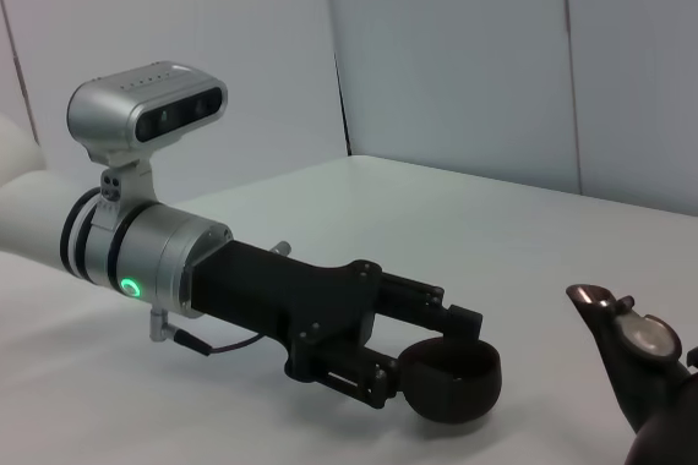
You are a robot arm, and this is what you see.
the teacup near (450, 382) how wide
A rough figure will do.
Approx. 2 inches.

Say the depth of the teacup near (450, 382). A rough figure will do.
Approx. 14 inches.

